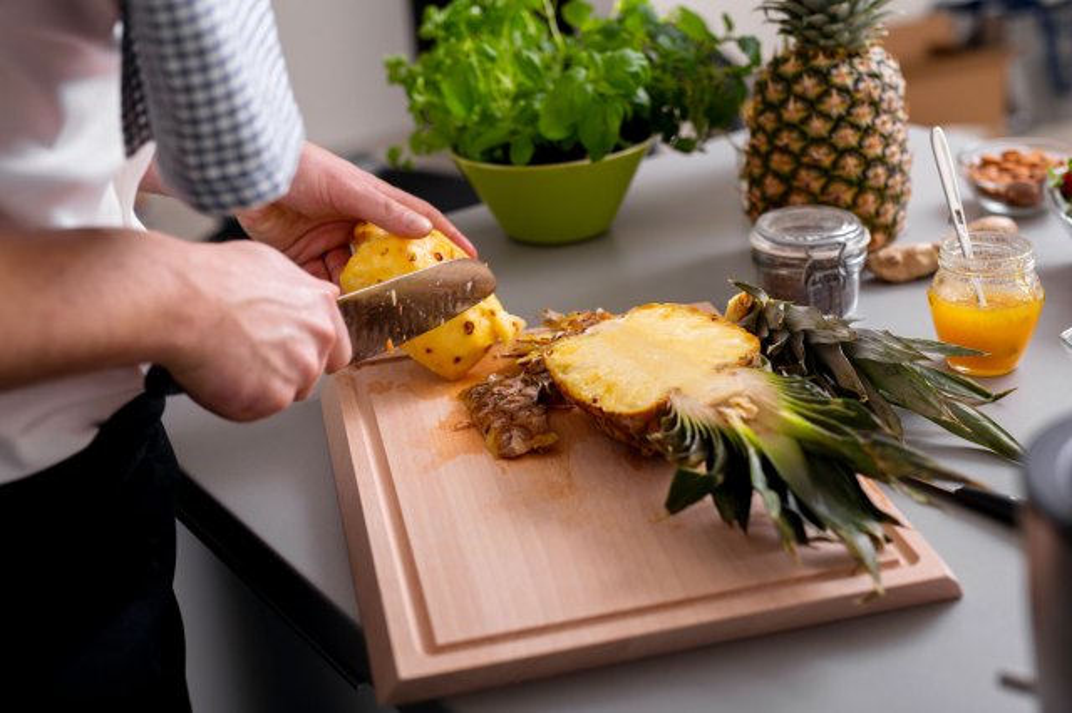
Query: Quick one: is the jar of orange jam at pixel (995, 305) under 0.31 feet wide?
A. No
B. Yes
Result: B. Yes
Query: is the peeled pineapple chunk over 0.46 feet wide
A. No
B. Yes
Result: A. No
